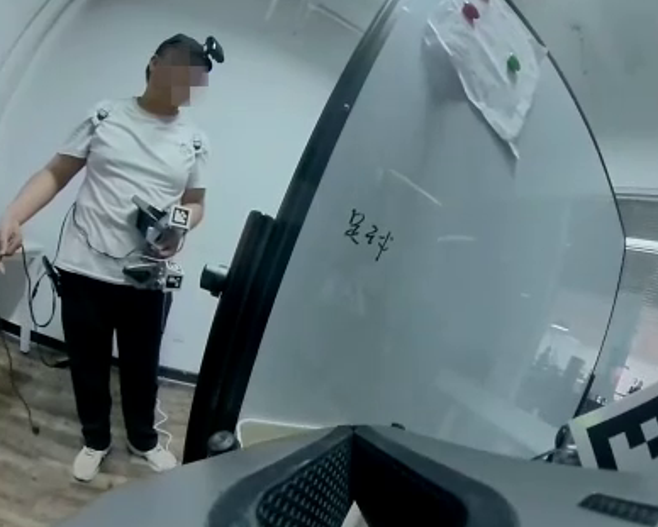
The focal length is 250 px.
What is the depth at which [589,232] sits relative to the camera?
44.0cm

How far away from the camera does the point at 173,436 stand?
1148 millimetres

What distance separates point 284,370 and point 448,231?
0.218 meters

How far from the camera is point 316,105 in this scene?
196.3 centimetres

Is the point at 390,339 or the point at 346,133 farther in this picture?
the point at 390,339

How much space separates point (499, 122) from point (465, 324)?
27.2 centimetres

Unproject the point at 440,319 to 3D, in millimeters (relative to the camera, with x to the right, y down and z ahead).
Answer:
(125, 61, 266)

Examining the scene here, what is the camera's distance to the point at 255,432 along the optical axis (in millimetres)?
191

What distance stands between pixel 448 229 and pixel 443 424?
0.863 feet

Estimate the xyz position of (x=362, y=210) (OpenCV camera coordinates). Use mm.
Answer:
(28, -46, 222)

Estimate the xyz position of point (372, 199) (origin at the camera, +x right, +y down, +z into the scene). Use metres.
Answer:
(0.038, -0.058, 0.224)

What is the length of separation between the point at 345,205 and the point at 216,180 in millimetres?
1824

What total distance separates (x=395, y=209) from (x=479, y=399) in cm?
31.3

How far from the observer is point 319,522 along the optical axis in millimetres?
62

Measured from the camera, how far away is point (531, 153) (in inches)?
12.41

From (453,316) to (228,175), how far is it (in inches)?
73.84

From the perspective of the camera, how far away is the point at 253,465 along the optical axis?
65mm

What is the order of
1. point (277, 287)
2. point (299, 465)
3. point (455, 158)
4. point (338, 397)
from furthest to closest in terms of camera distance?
point (455, 158) > point (338, 397) > point (277, 287) > point (299, 465)

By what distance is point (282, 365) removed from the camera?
20.4 cm

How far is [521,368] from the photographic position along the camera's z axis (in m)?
0.355

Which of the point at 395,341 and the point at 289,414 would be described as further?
the point at 395,341

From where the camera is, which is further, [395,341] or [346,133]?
[395,341]

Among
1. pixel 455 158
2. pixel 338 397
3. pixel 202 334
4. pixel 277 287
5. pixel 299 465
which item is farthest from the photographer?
pixel 202 334
